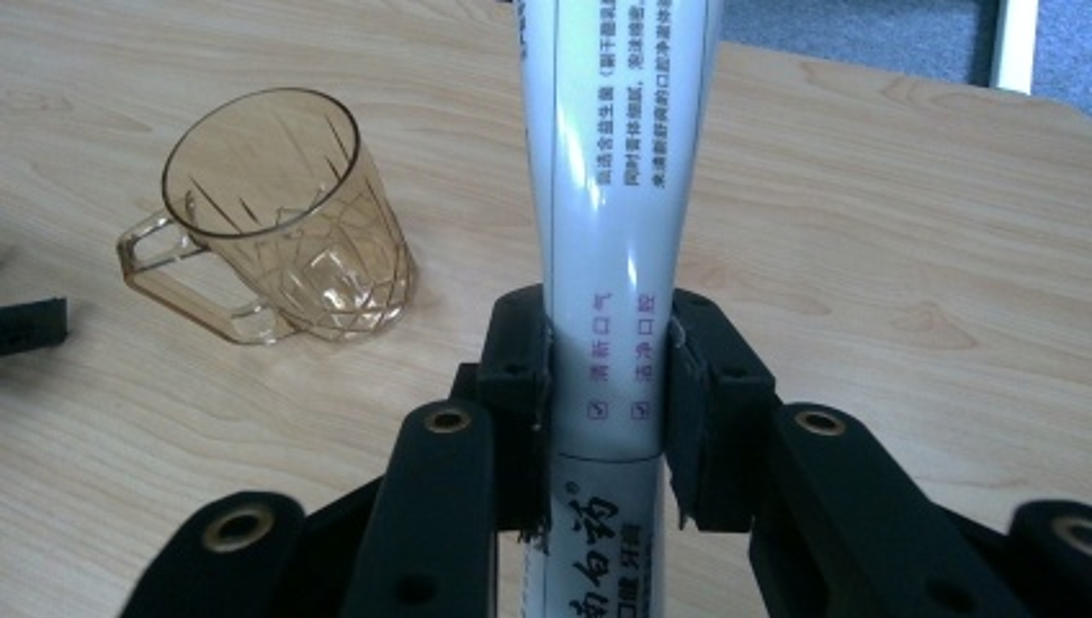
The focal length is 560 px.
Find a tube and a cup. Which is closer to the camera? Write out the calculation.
Tube: at (619, 55), depth ~ 7.8 cm
Cup: at (274, 199), depth ~ 27.8 cm
Compare the depths: 7.8 < 27.8
Answer: tube
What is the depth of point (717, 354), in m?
0.081
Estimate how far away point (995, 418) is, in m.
0.249
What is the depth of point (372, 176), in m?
0.233
